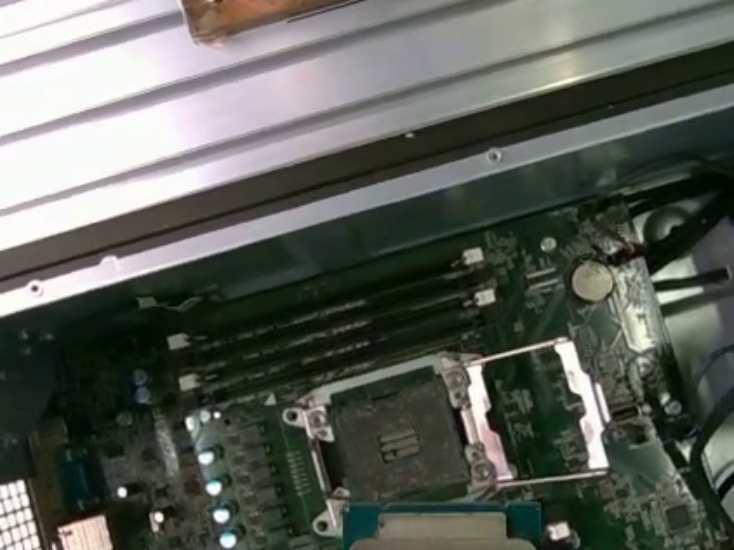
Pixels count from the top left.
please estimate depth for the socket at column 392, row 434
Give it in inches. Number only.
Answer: 13.1
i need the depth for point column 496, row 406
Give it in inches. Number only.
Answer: 13.2
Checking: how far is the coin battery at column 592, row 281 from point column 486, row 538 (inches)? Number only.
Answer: 8.3
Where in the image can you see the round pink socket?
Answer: not visible
